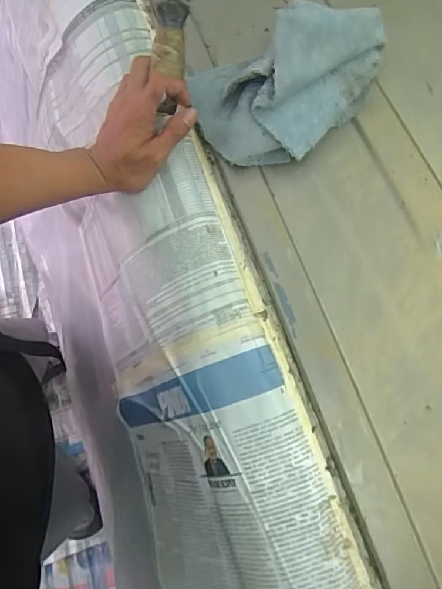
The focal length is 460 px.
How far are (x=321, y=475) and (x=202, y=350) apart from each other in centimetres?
14.7

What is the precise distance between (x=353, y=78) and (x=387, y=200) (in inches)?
4.99

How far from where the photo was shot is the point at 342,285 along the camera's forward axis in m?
0.44

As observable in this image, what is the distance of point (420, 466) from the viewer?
415mm

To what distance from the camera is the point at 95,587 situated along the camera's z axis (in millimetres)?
1247

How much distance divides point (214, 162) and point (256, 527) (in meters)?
0.34

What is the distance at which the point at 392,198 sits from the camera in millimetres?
446

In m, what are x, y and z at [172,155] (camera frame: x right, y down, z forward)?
(-0.051, -0.150, 0.467)

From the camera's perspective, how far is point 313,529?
1.340 ft

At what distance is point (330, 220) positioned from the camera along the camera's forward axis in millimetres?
446

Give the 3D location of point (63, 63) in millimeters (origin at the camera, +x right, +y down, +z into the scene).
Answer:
(-213, -312, 571)

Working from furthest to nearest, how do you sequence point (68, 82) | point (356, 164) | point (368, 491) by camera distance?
point (68, 82) → point (356, 164) → point (368, 491)

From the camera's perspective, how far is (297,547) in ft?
1.34

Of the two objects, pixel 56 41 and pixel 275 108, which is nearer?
pixel 275 108

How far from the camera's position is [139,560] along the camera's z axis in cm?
124.2

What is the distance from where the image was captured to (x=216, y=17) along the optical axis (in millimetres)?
495

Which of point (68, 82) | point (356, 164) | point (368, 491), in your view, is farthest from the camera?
point (68, 82)

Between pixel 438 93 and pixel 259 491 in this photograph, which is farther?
pixel 438 93

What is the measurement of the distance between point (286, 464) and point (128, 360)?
0.25 meters

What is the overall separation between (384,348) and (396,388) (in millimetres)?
35

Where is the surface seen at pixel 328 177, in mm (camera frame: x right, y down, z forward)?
(111, -122, 456)

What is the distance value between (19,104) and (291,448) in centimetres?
98.0
